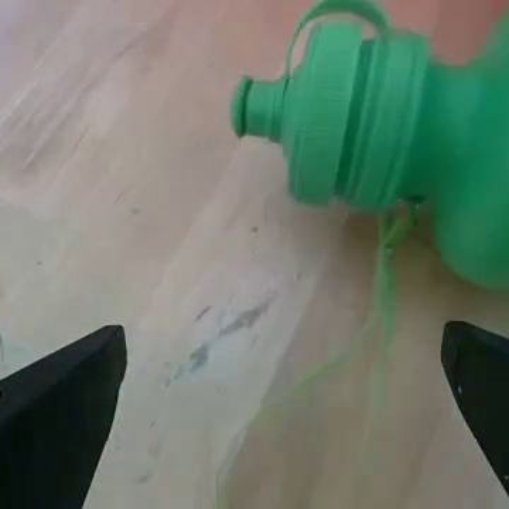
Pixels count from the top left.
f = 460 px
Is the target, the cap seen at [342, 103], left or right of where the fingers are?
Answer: right
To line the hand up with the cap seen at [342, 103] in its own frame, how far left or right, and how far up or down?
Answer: 14 millimetres to the right and 53 millimetres up
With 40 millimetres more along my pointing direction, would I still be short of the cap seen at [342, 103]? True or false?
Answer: false
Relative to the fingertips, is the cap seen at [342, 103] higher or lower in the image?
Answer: higher
